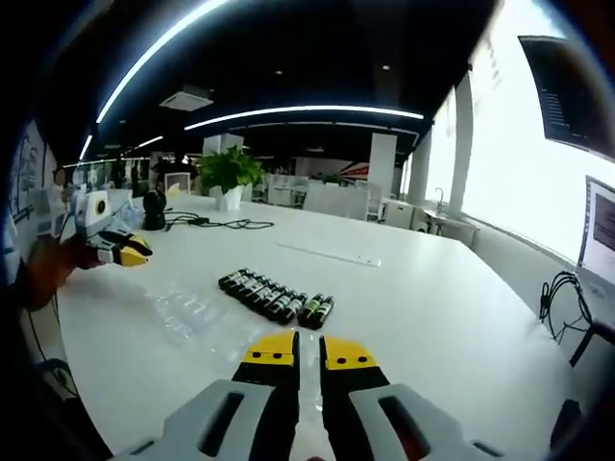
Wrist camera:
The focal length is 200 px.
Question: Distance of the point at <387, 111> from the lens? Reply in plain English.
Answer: Measured from the camera, the point at <387, 111> is 3.46 m away.

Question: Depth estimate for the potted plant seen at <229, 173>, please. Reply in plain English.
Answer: From the lens, the potted plant seen at <229, 173> is about 0.86 m away.

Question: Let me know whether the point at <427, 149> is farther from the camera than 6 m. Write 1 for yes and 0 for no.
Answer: 0

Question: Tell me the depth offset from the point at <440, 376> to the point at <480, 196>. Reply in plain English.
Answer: The depth of the point at <480, 196> exceeds that of the point at <440, 376> by 1.29 m.

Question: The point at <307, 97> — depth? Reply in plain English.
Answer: Seen from the camera, the point at <307, 97> lies at a depth of 3.40 m.

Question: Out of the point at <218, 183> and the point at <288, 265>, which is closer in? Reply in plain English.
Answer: Measured from the camera, the closer of the point at <218, 183> and the point at <288, 265> is the point at <288, 265>.

